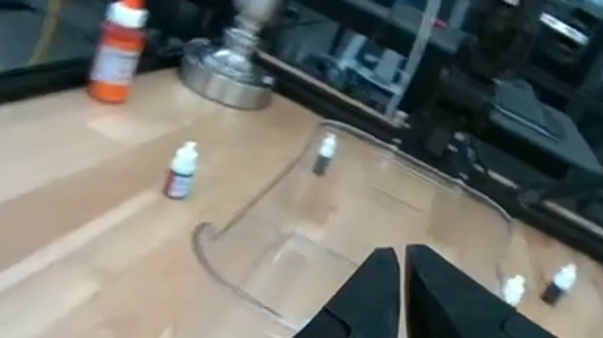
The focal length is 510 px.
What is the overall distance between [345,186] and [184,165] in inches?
8.61

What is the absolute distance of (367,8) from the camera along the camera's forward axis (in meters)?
1.10

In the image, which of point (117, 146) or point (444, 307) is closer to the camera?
point (444, 307)

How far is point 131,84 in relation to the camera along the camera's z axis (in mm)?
588

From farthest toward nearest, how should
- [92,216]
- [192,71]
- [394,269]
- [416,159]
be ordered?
1. [416,159]
2. [192,71]
3. [92,216]
4. [394,269]

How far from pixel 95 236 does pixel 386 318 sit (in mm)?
317

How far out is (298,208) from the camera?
1.623 ft

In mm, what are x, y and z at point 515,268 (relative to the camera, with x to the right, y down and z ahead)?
(250, 116, 574)

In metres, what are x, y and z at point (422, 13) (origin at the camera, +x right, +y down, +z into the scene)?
(0.257, -0.328, 1.062)

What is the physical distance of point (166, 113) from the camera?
555mm

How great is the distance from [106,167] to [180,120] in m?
0.14

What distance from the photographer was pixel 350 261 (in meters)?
0.45

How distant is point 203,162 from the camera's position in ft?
1.64

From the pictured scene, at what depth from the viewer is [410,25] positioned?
1.05 meters

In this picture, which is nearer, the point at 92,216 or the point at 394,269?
the point at 394,269

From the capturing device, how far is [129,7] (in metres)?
0.49

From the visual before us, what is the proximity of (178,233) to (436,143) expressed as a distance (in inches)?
18.04

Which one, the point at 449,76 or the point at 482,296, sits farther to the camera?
the point at 449,76

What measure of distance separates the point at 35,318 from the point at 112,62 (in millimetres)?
295

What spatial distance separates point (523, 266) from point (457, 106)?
0.24 m

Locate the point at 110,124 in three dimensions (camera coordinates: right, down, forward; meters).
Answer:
(-0.175, -0.041, 0.488)

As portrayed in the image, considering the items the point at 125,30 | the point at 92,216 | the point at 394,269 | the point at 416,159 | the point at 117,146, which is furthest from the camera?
the point at 416,159

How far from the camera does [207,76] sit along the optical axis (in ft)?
2.12
